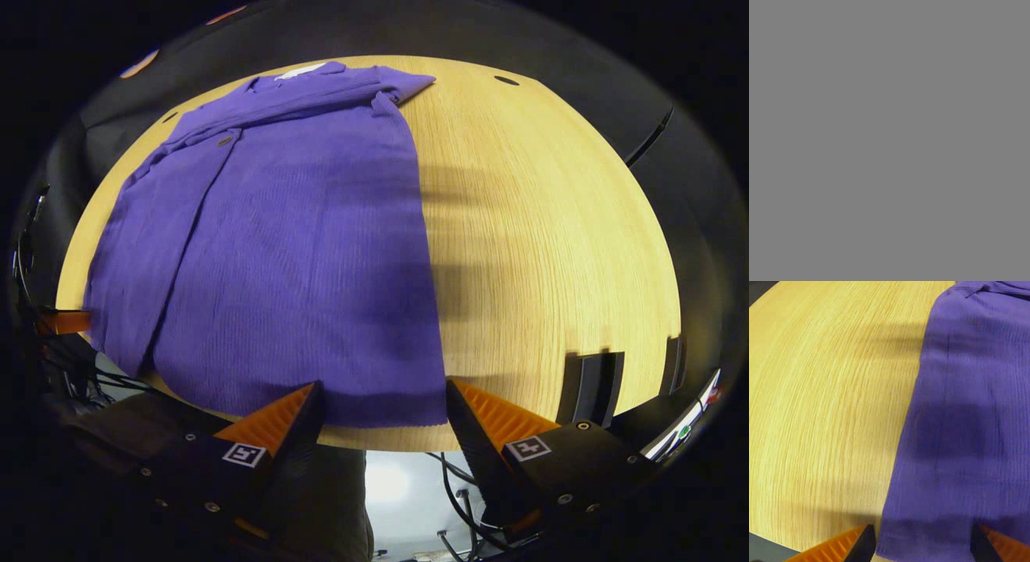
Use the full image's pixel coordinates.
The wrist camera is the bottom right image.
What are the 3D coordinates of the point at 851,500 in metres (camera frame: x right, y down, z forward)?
(-0.036, 0.078, 0.172)

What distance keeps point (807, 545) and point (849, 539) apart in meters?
0.09

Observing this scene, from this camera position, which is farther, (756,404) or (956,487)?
(756,404)

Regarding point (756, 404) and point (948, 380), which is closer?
point (948, 380)

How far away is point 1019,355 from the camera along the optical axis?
0.18 meters

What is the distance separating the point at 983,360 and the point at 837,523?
22.0cm

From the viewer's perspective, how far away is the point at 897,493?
15.8 cm

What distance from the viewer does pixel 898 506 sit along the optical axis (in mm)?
154

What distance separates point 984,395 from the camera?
167mm

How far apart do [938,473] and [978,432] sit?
5.0cm

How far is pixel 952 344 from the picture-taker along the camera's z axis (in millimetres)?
193

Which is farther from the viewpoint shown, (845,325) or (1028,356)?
(845,325)

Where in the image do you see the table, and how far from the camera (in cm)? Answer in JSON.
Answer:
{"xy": [791, 403], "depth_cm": 21.9}

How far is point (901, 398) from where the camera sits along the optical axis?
0.632ft

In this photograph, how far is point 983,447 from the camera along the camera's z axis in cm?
15.4

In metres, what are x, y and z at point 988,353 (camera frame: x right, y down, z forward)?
(0.093, -0.080, 0.182)

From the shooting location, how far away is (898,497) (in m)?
0.16

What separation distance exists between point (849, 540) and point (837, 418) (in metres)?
0.12
